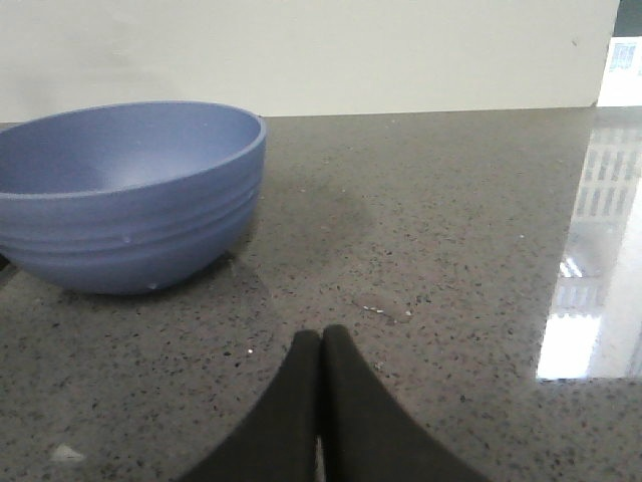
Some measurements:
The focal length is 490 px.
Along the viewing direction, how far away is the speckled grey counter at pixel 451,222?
0.318 m

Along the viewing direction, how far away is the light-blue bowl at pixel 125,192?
0.190 m

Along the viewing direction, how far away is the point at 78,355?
0.217 m

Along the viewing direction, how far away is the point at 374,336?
0.221 m

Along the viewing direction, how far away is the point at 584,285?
0.252 m

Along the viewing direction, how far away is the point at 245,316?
0.237 m

